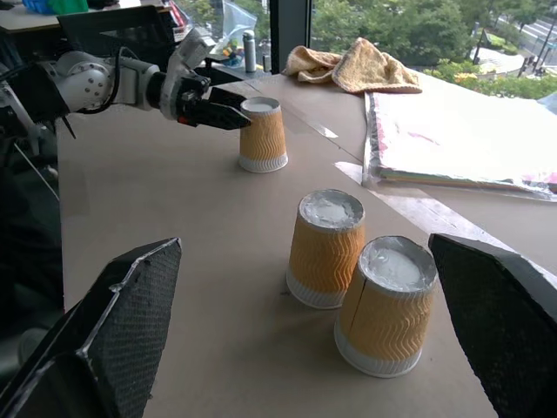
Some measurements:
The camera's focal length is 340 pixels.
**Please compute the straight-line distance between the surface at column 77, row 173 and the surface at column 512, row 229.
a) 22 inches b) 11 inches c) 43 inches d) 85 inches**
a

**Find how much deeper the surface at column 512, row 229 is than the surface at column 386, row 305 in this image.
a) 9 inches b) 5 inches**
b

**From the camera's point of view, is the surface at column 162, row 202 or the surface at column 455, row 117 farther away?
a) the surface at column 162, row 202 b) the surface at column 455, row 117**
b

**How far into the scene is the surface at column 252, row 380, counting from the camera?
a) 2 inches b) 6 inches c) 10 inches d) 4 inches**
c

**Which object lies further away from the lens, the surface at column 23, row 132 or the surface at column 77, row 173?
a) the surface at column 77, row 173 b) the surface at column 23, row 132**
a

